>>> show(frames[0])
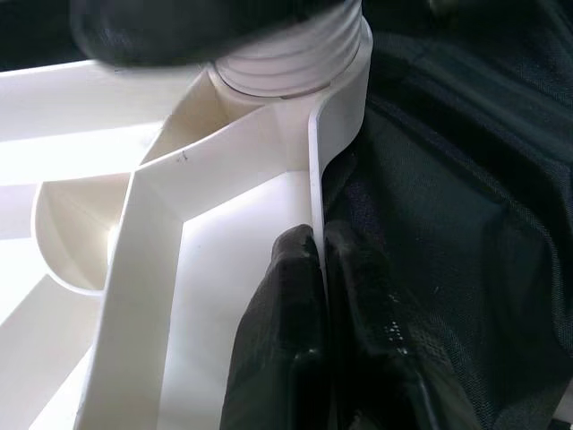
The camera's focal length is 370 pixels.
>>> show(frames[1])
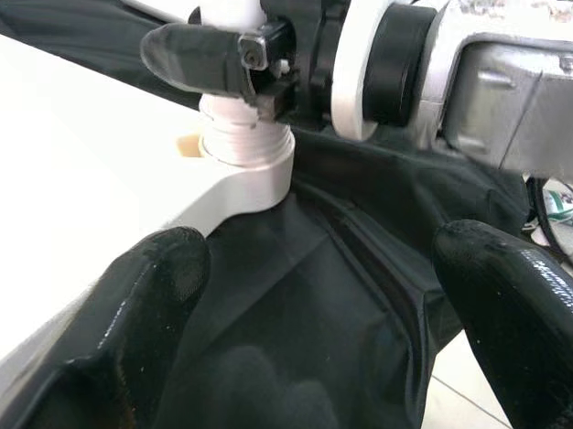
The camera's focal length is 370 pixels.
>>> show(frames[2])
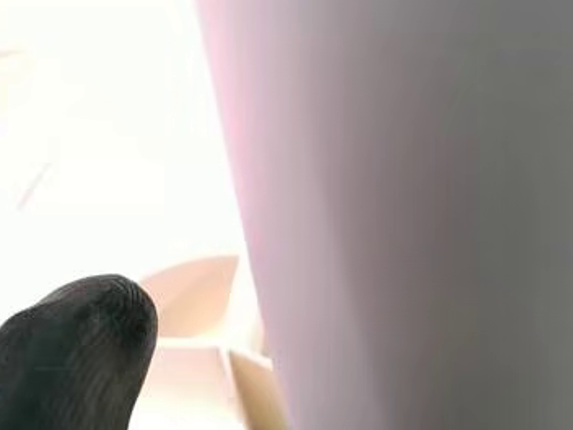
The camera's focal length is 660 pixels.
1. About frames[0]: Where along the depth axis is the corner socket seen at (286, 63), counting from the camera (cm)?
Somewhere near 10.3 centimeters.
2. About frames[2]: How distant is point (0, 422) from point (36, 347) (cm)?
About 1.1 centimeters, straight-line.
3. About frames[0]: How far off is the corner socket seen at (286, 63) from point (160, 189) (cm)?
Estimated: 6.5 centimeters.
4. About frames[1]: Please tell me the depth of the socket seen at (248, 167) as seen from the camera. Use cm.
I'd say 20.6 centimeters.
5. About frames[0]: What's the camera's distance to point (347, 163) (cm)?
Around 13.3 centimeters.
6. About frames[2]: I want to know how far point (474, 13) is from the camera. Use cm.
Approximately 4.6 centimeters.
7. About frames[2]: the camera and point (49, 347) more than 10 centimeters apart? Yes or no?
No
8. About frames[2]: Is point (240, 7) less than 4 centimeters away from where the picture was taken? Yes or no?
No
